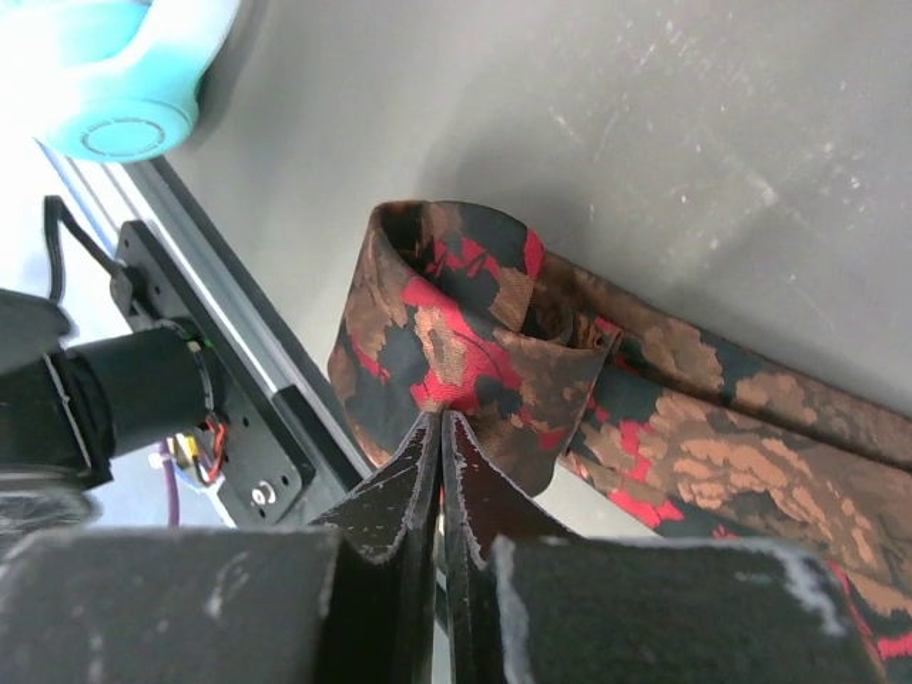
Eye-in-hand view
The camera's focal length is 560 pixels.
Query: Give the straight-line distance between the fabric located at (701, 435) and the tool tip. In cm, please. Roughly is fine. Leave out the unit.
Result: 7
